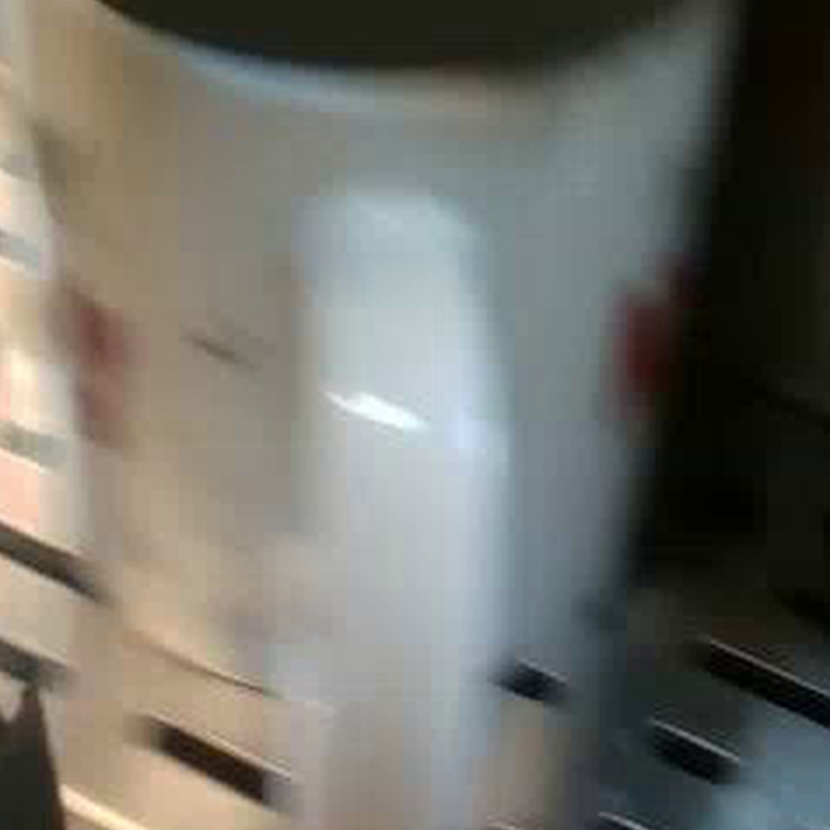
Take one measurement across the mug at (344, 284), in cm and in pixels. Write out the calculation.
Real span ~ 7.5 cm
Opposite edges: (62, 348), (690, 206)
Span in pixels = sqrt((690 - 62)**2 + (348 - 206)**2) = 644 px
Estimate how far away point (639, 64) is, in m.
0.21
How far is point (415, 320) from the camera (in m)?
0.21
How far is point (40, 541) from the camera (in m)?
0.29
